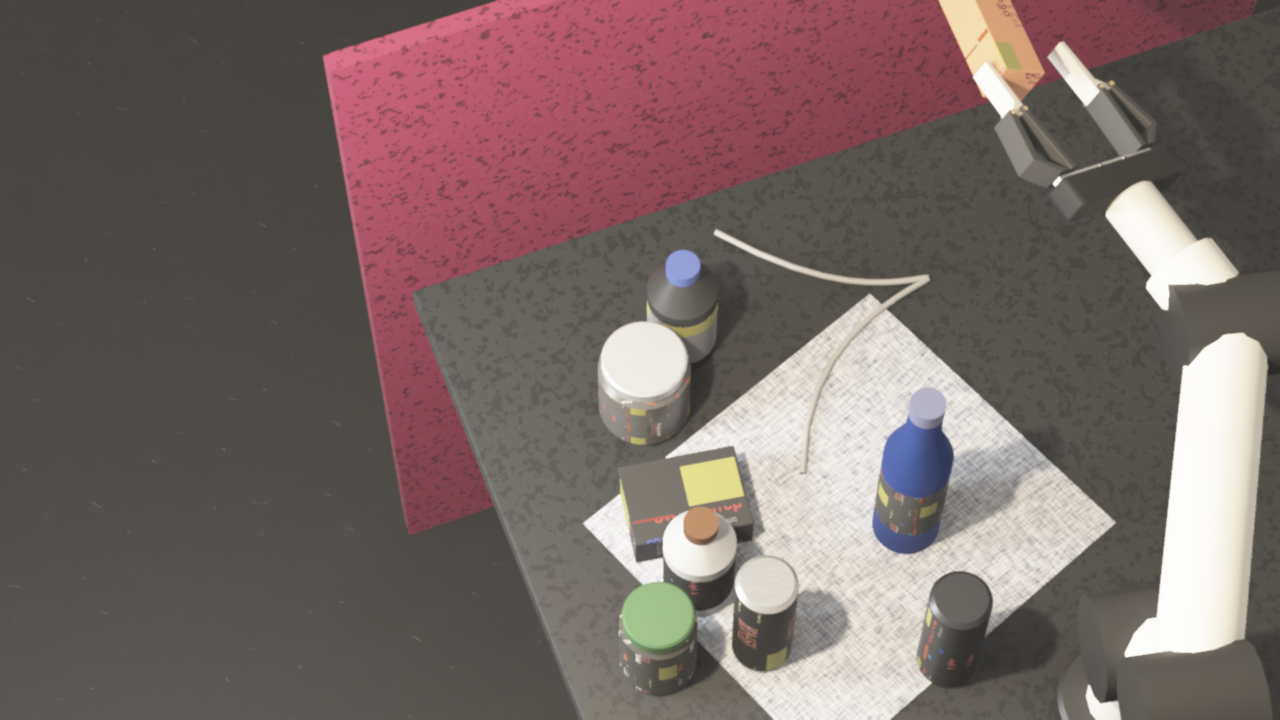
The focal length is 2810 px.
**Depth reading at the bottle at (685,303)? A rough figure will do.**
The depth at the bottle at (685,303) is 2.5m.

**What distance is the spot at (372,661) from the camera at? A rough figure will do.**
The z-distance from the camera to the spot at (372,661) is 3.4m.

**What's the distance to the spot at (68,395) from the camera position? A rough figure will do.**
The spot at (68,395) appears at a camera distance of 3.6m.

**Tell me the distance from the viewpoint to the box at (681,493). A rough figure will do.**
Relative to the camera, the box at (681,493) sits at a depth of 2.5m.

